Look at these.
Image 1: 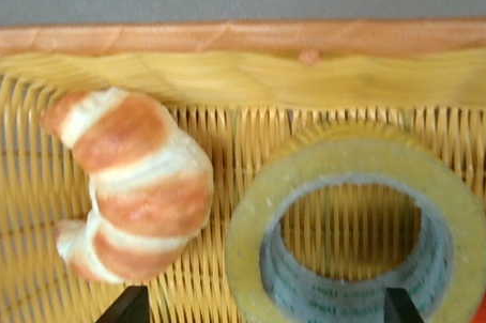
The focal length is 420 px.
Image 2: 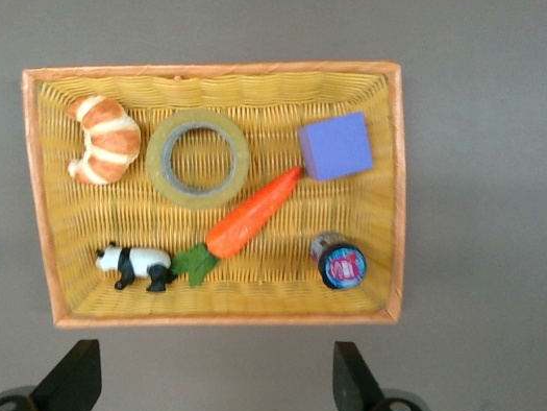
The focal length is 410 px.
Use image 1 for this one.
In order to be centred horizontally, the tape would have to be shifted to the left.
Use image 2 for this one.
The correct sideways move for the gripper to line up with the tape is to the left.
